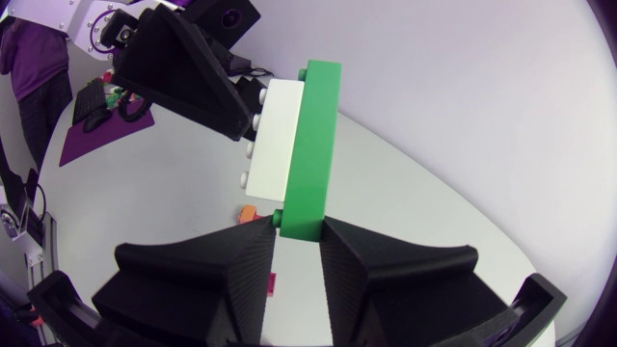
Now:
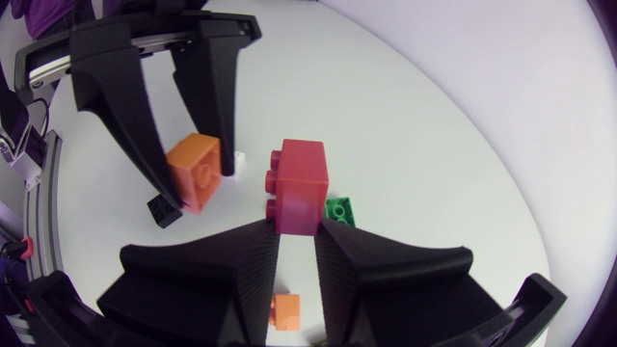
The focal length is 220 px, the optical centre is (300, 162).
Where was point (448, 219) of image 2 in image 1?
hidden
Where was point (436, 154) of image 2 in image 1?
[390, 212]
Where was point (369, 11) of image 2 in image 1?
hidden
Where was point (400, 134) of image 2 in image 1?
[354, 202]
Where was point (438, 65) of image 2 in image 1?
[387, 123]
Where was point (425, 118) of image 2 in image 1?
[378, 180]
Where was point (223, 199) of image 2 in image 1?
hidden
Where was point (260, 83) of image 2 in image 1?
[227, 175]
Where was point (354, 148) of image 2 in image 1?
hidden
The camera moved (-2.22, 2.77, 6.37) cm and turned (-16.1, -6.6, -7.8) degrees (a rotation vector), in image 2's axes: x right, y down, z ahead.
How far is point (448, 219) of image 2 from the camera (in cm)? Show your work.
In image 1: hidden, so can't triangulate
Estimated depth: about 27.6 cm
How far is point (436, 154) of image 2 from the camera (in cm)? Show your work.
In image 1: (390, 212)
Lens distortion: too large to triangulate
Estimated depth: about 34.4 cm
